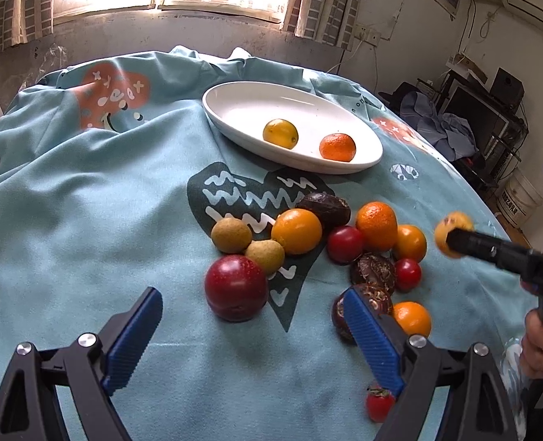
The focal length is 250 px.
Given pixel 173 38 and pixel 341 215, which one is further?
pixel 173 38

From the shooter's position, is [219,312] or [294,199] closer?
[219,312]

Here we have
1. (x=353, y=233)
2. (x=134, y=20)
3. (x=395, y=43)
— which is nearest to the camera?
(x=353, y=233)

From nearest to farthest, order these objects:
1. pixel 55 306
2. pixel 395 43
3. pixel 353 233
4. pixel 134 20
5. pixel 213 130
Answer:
pixel 55 306 < pixel 353 233 < pixel 213 130 < pixel 134 20 < pixel 395 43

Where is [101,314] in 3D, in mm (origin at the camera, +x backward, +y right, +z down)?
(-121, -104, 59)

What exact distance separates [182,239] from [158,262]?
28mm

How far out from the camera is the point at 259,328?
0.148m

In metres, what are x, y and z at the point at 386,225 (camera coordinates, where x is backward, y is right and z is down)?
(-0.200, 0.099, 0.004)

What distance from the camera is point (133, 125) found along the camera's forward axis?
0.263 m

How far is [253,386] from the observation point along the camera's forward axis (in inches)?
4.80

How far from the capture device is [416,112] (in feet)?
3.405

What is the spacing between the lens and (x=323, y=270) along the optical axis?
7.68 inches

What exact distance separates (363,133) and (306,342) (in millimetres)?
330

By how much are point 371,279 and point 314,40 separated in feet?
3.302

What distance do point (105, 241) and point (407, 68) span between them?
168.5 centimetres

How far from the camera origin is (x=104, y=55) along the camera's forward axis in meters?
0.714

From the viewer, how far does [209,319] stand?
0.143 metres

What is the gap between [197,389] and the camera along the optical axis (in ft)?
0.369

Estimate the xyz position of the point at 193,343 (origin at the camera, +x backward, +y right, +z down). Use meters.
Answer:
(-0.131, -0.045, 0.073)

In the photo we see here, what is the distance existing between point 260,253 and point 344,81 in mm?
501

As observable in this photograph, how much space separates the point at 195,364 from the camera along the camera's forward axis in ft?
0.401

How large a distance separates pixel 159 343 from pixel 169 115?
0.849 feet

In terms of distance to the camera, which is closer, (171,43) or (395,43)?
(171,43)
